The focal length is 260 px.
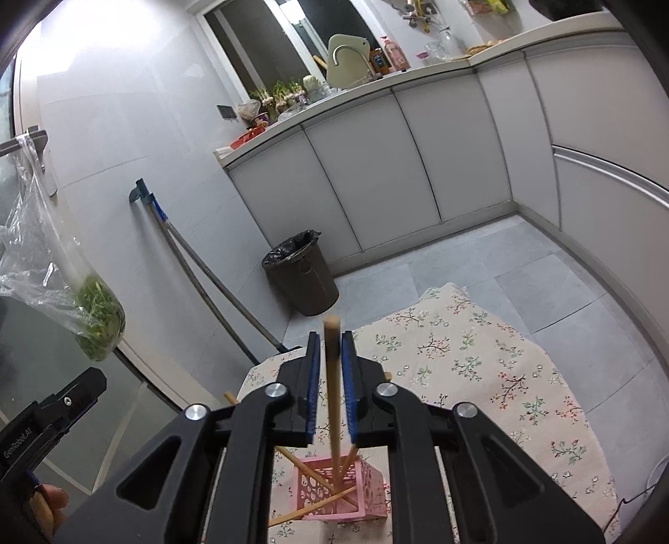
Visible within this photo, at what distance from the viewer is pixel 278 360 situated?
55.1cm

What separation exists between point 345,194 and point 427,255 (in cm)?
45.9

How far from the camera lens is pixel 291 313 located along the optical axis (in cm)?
121.7

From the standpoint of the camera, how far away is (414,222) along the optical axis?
111.6 centimetres

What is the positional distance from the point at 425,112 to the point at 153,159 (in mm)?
1030

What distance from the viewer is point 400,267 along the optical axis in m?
1.134

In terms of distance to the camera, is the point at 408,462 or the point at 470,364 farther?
the point at 470,364

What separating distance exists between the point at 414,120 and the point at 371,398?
3.593 ft

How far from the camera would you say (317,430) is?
1.160 ft

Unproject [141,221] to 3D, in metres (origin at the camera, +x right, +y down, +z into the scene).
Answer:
(-0.522, -0.152, 0.560)

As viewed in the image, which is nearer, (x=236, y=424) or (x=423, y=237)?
(x=236, y=424)

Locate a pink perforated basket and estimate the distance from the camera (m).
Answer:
(370,495), 0.192 m

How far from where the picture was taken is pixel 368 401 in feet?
0.232

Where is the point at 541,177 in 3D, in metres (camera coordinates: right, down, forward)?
(0.784, -0.367, 0.661)

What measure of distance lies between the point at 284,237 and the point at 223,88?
114.2 centimetres

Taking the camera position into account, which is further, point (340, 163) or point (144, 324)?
point (340, 163)

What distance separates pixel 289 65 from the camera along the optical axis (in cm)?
127.7

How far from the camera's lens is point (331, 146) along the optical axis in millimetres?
967
